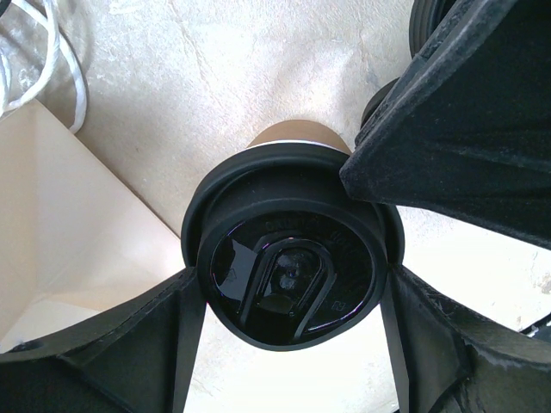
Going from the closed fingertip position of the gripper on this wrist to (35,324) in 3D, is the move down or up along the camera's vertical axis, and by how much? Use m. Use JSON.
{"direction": "down", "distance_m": 0.031}

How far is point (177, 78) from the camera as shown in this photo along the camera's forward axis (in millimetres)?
213

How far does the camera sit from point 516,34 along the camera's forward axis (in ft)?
0.20

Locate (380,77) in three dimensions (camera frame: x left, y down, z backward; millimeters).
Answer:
(-59, -73, -202)

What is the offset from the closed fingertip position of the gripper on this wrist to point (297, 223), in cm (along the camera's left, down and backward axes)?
(0.1, -2.1, 2.2)

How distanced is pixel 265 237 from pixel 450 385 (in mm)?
74

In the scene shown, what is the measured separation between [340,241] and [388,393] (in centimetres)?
26.5

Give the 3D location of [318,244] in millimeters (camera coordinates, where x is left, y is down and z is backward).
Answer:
(-15, 13, -127)

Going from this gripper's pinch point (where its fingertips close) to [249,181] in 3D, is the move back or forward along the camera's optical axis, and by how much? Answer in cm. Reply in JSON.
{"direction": "back", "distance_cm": 2.1}

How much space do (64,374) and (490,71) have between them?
3.76 inches

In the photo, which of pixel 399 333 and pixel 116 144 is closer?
pixel 399 333

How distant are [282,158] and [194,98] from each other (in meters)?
0.12

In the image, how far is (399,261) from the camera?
0.461ft

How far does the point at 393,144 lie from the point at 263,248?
6.1 centimetres

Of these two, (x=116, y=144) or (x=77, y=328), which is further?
(x=116, y=144)

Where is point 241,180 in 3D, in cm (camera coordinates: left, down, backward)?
(1.1, -0.9, -12.9)

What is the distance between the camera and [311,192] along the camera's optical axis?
0.12m

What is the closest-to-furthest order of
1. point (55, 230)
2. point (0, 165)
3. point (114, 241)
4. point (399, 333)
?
point (399, 333)
point (0, 165)
point (55, 230)
point (114, 241)

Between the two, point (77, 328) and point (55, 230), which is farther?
point (55, 230)

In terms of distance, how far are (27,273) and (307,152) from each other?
16.0 centimetres

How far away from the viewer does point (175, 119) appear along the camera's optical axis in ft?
0.73

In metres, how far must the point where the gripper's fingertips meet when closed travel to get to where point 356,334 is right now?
0.17

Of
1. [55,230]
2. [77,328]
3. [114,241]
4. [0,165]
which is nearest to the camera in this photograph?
[77,328]

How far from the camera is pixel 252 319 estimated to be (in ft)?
0.48

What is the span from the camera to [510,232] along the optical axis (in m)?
0.08

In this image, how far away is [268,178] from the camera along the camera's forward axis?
0.12 m

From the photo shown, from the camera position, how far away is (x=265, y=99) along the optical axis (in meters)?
0.21
